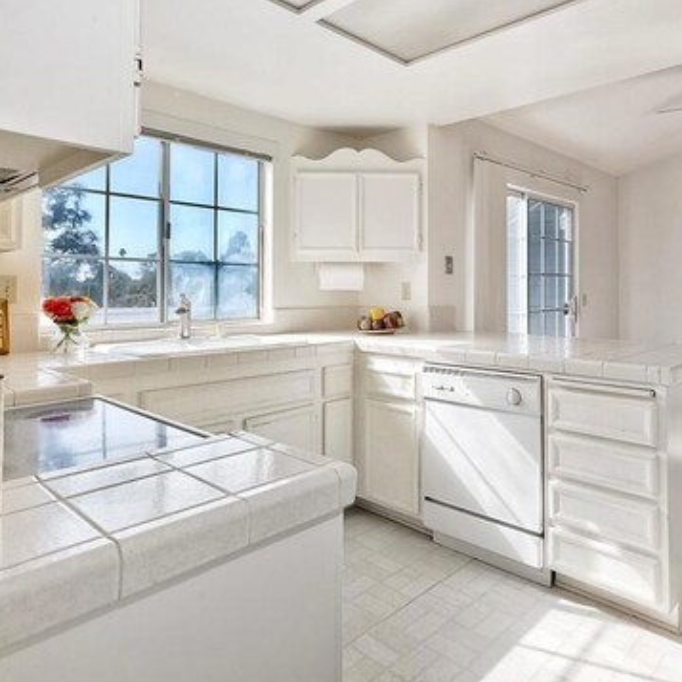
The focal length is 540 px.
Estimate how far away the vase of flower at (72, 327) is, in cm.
219.9
